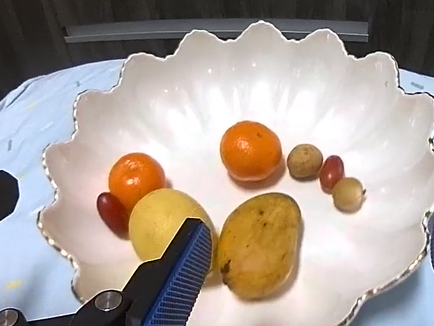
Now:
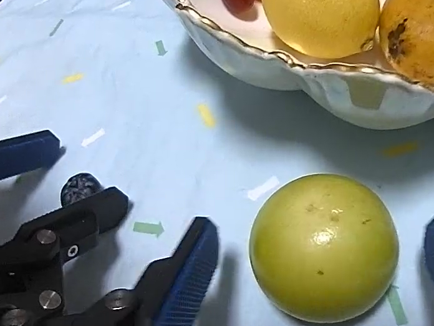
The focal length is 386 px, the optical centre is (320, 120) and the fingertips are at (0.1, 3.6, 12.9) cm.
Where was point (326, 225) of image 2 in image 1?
out of view
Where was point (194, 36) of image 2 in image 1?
[78, 281]
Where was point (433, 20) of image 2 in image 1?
[250, 260]
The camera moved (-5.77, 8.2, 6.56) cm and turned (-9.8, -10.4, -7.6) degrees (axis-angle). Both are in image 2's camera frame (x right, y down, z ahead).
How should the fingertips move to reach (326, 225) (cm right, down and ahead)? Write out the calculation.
In image 1: out of view, so can't triangulate
Depth by eye ~ 10.2 cm
Right of the camera = (x - centre x) * depth / focal length = (326 - 320) * 10.2 / 386 = 0.2 cm
Down from the camera = (y - centre y) * depth / focal length = (225 - 120) * 10.2 / 386 = 2.8 cm
From the fingertips = (right, down, depth) - fingertips = (0.2, 2.8, 10.2) - (0.1, 3.6, 12.9) = (0.1, -0.8, -2.7) cm
If I closed now, would that point be between the fingertips? maybe
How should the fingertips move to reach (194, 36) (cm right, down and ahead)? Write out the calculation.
In image 1: (78, 281)
Lens distortion: too large to triangulate
Depth by eye ~ 13.7 cm
Right of the camera ~ -4.7 cm
Down from the camera ~ -3.2 cm
From the fingertips = (right, down, depth) - fingertips = (-4.7, -3.2, 13.7) - (0.1, 3.6, 12.9) = (-4.8, -6.8, 0.8) cm
If I closed now, would that point be between the fingertips? no
